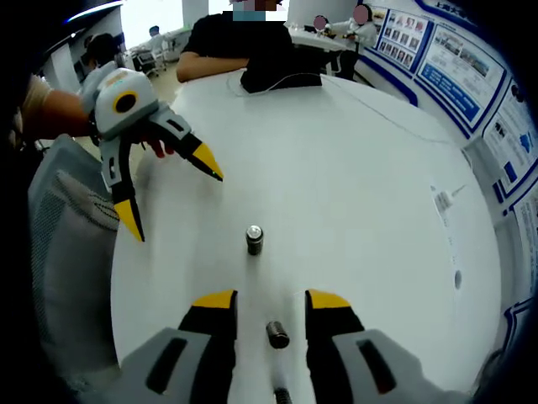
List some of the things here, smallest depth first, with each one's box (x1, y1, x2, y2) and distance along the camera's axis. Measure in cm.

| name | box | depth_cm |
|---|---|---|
| metal cylinder | [266, 322, 290, 349] | 10.5 |
| metal cylinder | [245, 226, 264, 256] | 14.5 |

